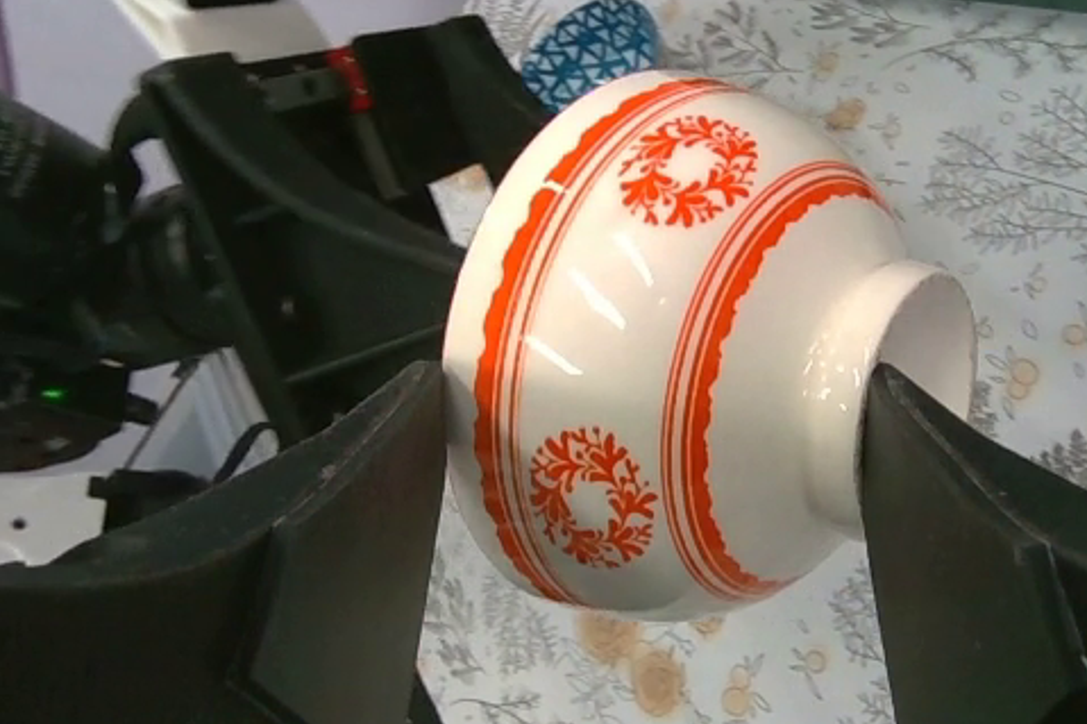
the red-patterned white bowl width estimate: 3.6 in.
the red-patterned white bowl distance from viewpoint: 5.3 in.
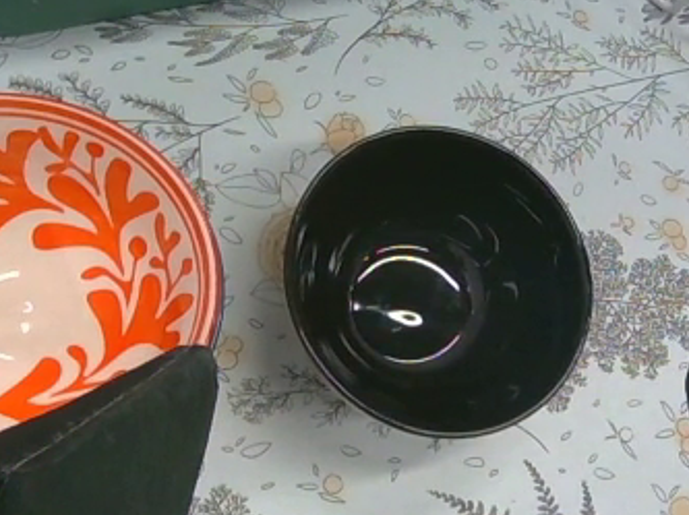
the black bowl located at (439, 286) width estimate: 4.4 in.
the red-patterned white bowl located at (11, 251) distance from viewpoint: 10.5 in.
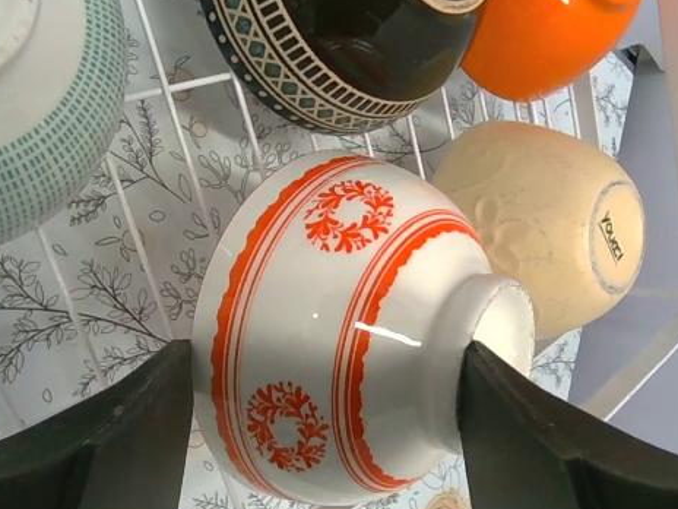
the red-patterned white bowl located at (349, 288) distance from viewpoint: 5.2 in.
